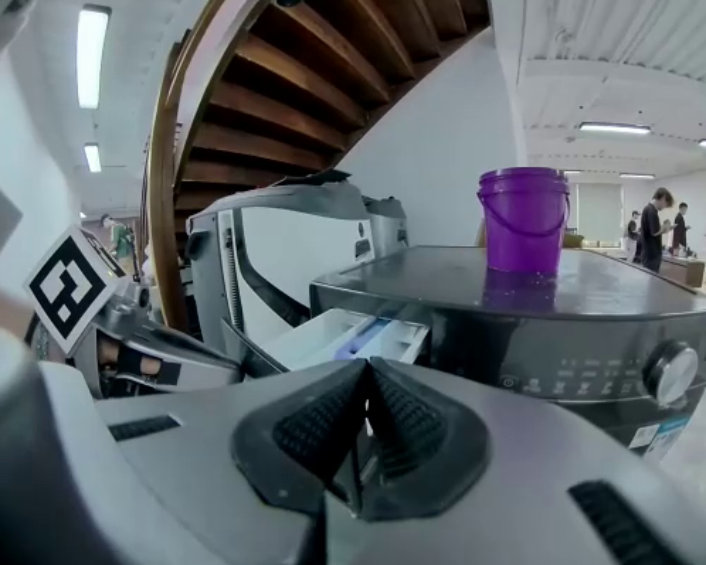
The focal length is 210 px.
How far away does the spot at pixel (x=454, y=106) sit from the point where this was shot? (Unit: mm) 1136 mm
Range to the spot at pixel (x=304, y=167)? (Unit: mm) 1634 mm
What's the front-to-back distance from the spot at pixel (x=356, y=64) to the spot at pixel (x=248, y=132), relative to the camera? (Unit: mm) 236 mm
Length of the straight line joining the spot at pixel (x=356, y=64) and the spot at pixel (x=304, y=167)? (Unit: mm) 909 mm
Guess how far the spot at pixel (x=322, y=249) is from the lens. (Unit: mm) 587 mm
